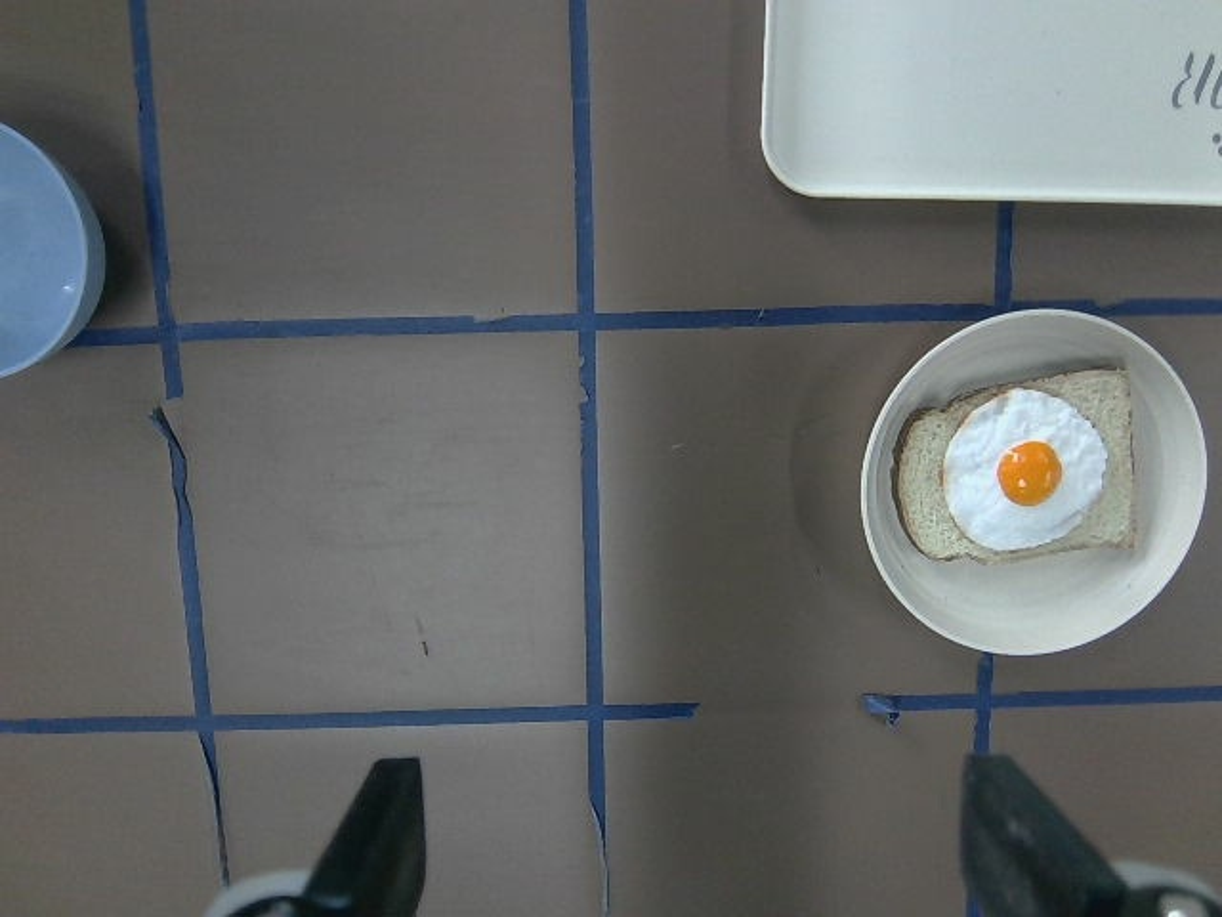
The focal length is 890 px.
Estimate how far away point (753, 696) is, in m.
0.546
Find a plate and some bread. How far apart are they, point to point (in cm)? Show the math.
Plate: at (1054, 602), depth ≈ 53.1 cm
Bread: at (1096, 392), depth ≈ 50.2 cm
Offset in the image plane ≈ 12.4 cm
Depth offset = 53.1 - 50.2 = 2.9 cm
Distance = √(offset in the image plane² + depth offset²) = √(12.4² + 2.9²) = 12.7 cm
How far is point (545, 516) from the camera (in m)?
0.527
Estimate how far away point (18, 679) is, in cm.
53.8
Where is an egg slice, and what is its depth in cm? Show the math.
Location: (1024, 467)
Edges: (962, 531), (1079, 413)
Apparent size = √((1079 - 962)² + (531 - 413)²) = 166 px
Real size ≈ 9.2 cm
Distance = focal length × real size / apparent size = 890 × 9.2 / 166 = 49.3 cm
